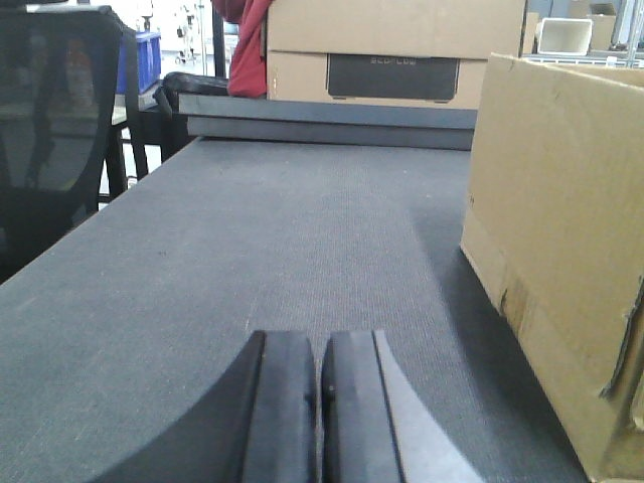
1. depth of the surface at (29, 450)
0.279 m
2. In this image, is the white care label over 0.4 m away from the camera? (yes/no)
I don't see any white care label in this image.
3. Estimate the distance from the camera to the dark label.
0.934 m
4. depth of the surface at (601, 203)
0.255 m
